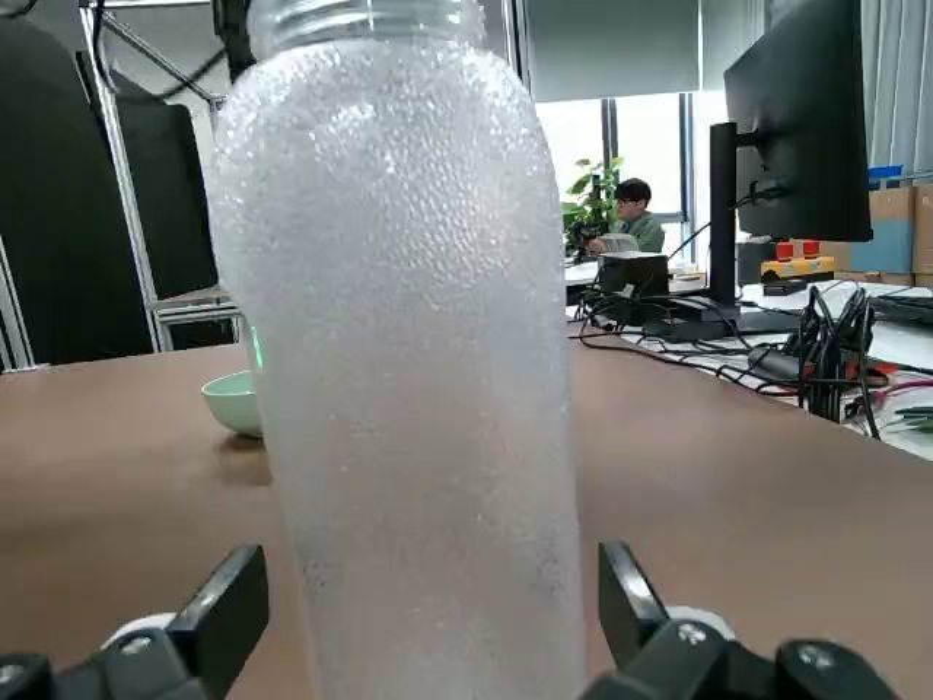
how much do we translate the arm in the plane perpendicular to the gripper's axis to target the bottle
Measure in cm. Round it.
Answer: 0 left / 6 up
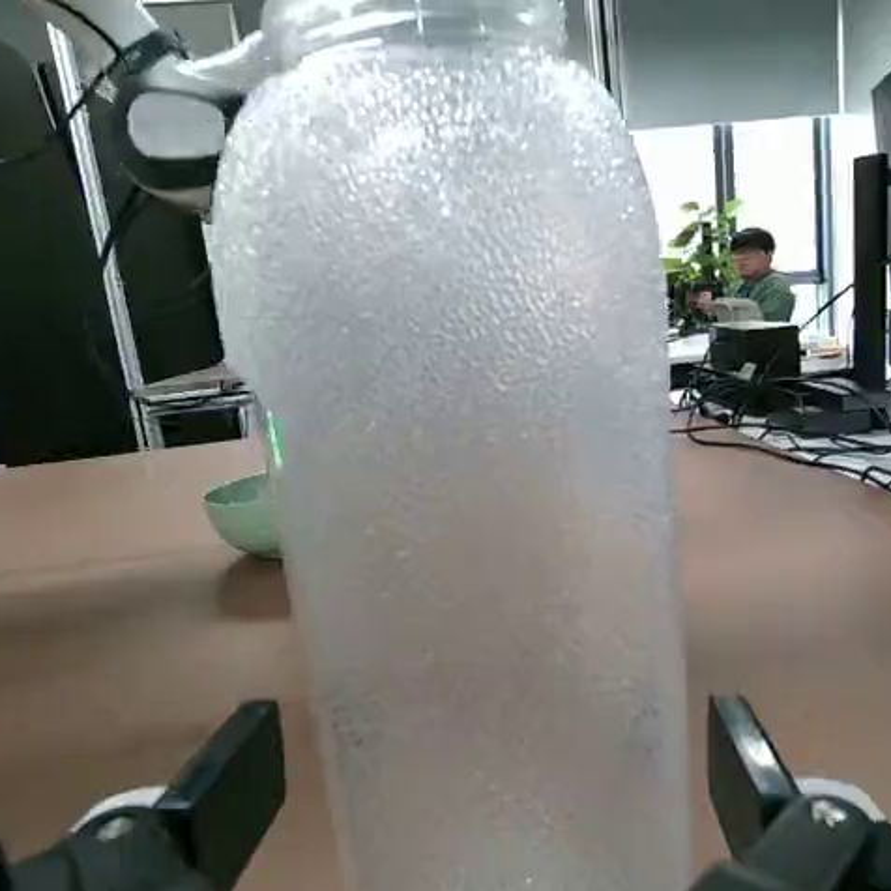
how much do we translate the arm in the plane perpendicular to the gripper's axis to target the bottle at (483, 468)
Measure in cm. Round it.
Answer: 0 left / 6 up
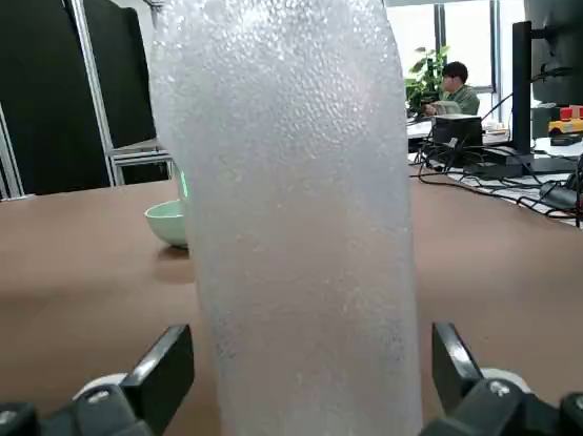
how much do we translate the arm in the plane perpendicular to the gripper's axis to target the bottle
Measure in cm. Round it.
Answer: 0 left / 6 up
